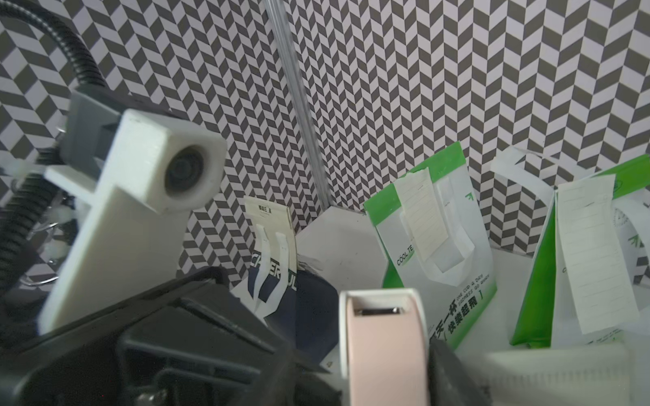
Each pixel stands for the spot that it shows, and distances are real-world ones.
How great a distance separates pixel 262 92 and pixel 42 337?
659 mm

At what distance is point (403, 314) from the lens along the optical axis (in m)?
0.084

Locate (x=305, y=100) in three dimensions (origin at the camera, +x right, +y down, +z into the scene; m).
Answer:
(-0.047, -0.263, 0.749)

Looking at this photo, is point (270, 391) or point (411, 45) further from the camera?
point (411, 45)

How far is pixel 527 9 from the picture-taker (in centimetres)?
35.9

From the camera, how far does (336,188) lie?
0.832 m

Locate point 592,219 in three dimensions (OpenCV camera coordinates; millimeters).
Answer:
(275, 16, 257)

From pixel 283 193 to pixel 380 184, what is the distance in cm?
27.2

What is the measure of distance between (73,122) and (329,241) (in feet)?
2.092

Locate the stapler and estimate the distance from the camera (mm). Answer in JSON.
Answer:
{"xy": [385, 346], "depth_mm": 80}

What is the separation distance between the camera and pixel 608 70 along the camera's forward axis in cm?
33.0

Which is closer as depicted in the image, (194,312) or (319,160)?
(194,312)

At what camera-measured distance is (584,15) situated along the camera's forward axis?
323 millimetres

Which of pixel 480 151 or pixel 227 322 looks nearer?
pixel 227 322

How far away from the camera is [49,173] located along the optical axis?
0.354ft

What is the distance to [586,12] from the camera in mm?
321

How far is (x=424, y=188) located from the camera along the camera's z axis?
0.369 metres

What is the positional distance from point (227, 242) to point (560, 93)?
70.1 cm
